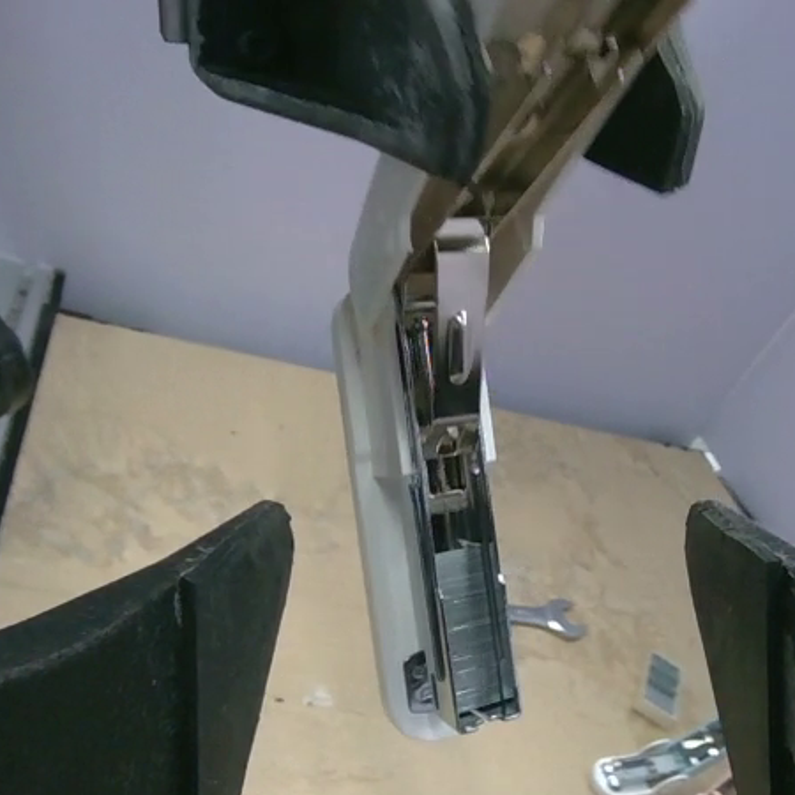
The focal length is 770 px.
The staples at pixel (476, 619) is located 23 mm from the end effector's fingertips.
